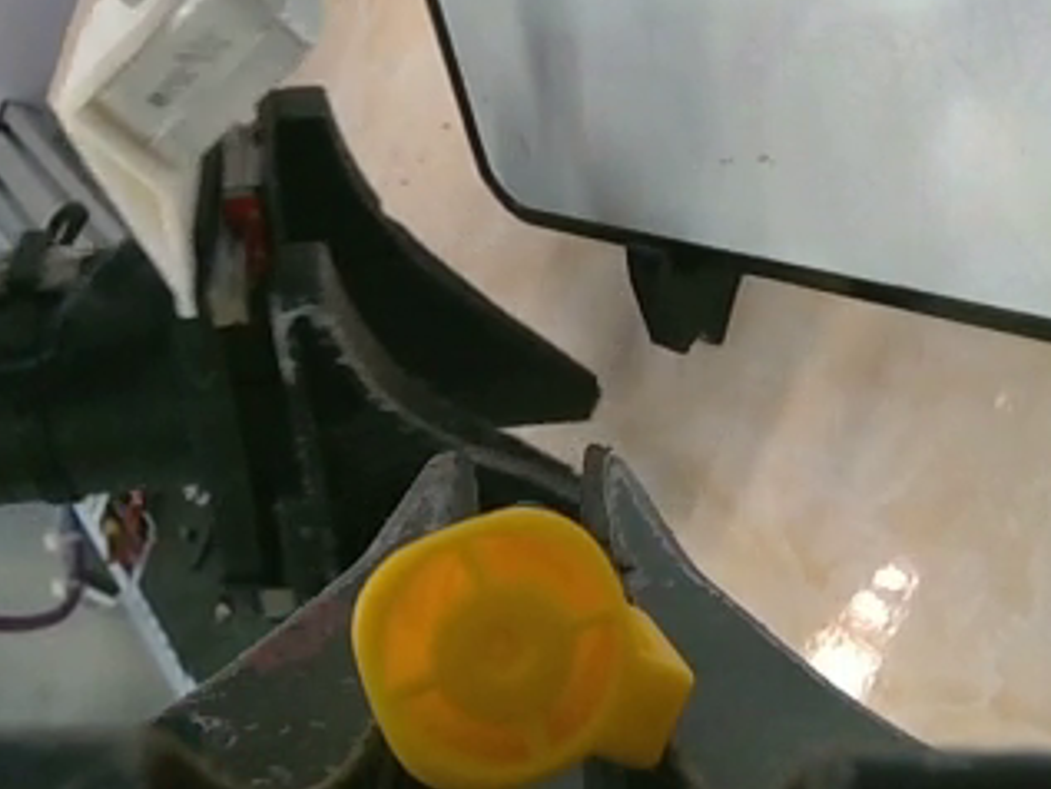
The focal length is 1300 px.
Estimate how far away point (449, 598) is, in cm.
7.9
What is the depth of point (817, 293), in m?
0.335
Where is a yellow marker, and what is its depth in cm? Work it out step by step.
Position in the image: (508, 658)
Opposite edges: (497, 511), (541, 776)
Size in pixels = √((541 - 497)² + (776 - 511)²) = 269 px
Physical size ≈ 1.6 cm
Distance = focal length × physical size / size in pixels = 1300 × 1.6 / 269 = 7.7 cm
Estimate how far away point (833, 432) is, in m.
0.325
